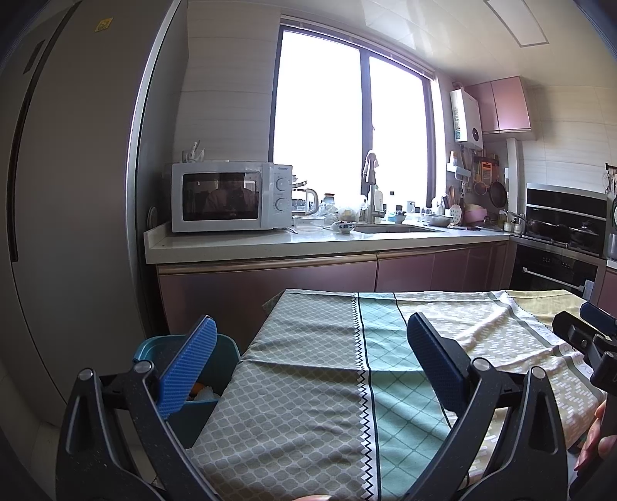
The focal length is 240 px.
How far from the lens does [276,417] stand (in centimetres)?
19.9

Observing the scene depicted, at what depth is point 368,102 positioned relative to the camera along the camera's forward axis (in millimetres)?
1467

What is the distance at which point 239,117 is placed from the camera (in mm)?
1074

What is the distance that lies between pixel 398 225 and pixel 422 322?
1.47 m

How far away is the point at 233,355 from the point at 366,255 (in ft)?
1.86

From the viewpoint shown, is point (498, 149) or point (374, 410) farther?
point (498, 149)

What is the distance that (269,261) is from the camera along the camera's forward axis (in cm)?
68.7

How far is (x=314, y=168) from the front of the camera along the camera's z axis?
4.656ft

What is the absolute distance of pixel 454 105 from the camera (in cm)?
160.4

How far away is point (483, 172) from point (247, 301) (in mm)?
2396

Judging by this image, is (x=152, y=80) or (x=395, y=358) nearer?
(x=395, y=358)

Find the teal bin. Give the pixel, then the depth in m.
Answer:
(228, 358), 0.414 m

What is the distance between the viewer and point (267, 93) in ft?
3.61

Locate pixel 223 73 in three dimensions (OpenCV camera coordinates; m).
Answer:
(-0.478, -0.960, 0.969)

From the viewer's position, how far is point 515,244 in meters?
1.31

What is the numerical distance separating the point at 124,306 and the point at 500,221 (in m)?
2.60

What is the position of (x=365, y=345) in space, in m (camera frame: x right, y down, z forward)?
(0.084, 0.148, 0.341)

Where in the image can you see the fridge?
[77,193]

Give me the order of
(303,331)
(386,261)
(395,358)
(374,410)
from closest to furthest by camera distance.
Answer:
(374,410)
(395,358)
(303,331)
(386,261)
